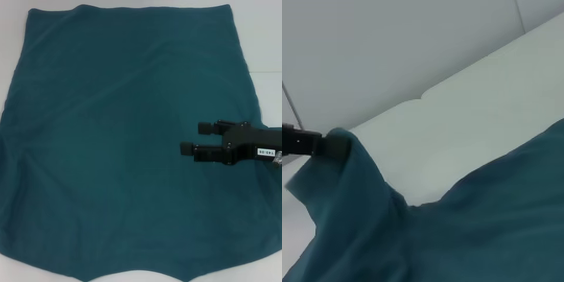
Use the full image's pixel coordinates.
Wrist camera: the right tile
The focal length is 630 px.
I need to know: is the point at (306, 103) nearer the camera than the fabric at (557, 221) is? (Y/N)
N.
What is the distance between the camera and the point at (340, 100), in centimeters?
84.6 centimeters.
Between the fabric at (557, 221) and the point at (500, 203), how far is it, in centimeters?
6.0 centimeters.
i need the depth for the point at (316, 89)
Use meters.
0.827 meters.
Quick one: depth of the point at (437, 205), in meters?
0.561 meters.
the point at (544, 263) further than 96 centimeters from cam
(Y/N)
N.
